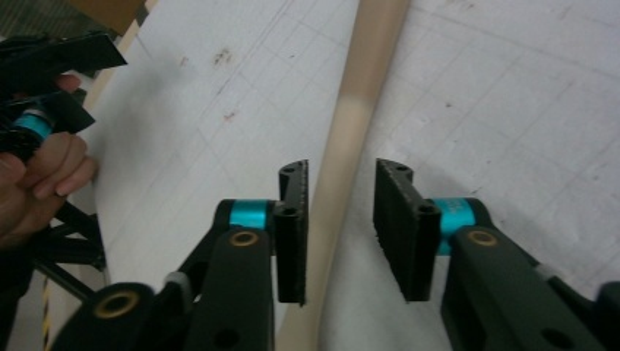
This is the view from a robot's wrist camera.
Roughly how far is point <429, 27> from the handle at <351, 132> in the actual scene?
59 mm
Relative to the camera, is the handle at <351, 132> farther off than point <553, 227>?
yes
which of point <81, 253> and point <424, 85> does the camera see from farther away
point <81, 253>
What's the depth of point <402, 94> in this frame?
132 mm
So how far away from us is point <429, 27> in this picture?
135 mm
